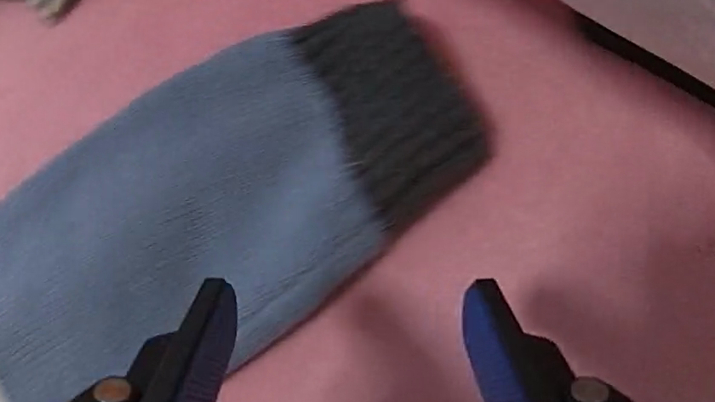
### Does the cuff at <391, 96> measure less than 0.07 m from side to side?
yes

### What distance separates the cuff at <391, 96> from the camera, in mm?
175

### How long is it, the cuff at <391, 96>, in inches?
3.0

